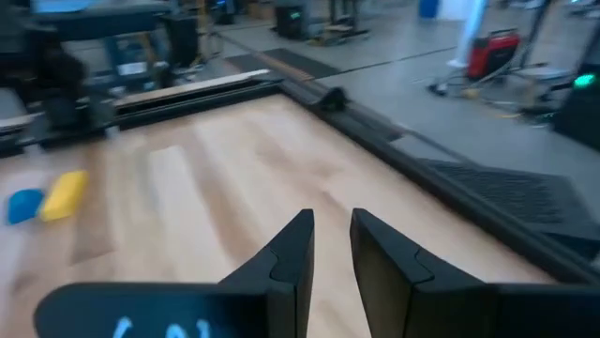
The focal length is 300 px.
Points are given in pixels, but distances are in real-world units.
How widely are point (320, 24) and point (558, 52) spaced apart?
3.155 meters

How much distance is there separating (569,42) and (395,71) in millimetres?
1984

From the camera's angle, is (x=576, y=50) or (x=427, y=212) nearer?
(x=427, y=212)

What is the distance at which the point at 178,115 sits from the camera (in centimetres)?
55.6

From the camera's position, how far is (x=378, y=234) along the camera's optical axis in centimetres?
8.3

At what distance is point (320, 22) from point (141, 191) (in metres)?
5.251

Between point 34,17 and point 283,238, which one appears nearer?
point 283,238

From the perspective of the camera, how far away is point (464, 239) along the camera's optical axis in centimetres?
29.3

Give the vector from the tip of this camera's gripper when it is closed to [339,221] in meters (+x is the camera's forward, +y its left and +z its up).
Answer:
(0.211, -0.027, -0.033)

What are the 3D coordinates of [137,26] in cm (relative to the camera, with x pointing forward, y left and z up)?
(88.4, 48.6, 42.2)

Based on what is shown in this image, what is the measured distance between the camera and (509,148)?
2086mm

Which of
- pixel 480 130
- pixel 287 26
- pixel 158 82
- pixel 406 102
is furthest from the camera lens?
pixel 287 26

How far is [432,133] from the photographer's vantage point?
2.303 metres

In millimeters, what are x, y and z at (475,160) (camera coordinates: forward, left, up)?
(1981, -1115, 76)

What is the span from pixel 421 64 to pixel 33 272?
4.117 meters

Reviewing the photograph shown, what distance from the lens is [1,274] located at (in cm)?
27.8

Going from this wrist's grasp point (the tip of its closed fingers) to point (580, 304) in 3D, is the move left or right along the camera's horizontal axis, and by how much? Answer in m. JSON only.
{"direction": "right", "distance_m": 0.022}

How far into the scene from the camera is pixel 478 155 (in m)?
2.036

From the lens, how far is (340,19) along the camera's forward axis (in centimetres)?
499.1

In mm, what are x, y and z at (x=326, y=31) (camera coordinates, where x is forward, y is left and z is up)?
(4722, -349, 2165)

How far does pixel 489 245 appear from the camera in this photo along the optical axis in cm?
28.5

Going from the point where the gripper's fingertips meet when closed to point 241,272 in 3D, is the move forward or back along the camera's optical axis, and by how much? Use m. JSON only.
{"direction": "back", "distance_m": 0.046}

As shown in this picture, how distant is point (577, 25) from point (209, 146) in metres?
5.517

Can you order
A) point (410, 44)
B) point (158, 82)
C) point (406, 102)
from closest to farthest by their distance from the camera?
point (158, 82)
point (406, 102)
point (410, 44)

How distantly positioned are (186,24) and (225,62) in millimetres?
950

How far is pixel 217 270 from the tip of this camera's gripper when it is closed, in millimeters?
200

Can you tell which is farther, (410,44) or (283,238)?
(410,44)
